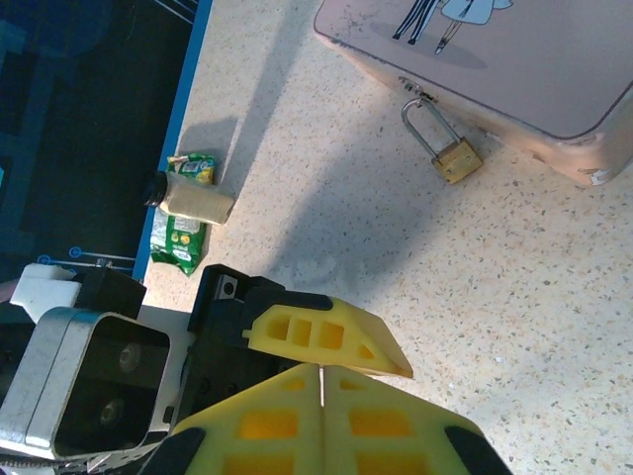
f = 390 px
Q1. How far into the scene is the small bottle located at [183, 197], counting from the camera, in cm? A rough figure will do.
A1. 45

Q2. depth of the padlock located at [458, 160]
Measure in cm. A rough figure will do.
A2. 29

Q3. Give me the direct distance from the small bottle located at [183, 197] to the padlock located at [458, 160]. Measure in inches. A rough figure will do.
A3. 12

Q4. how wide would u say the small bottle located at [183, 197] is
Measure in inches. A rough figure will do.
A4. 2

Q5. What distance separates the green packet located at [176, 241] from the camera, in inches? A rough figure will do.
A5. 21

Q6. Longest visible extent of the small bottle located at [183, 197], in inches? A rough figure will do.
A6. 4

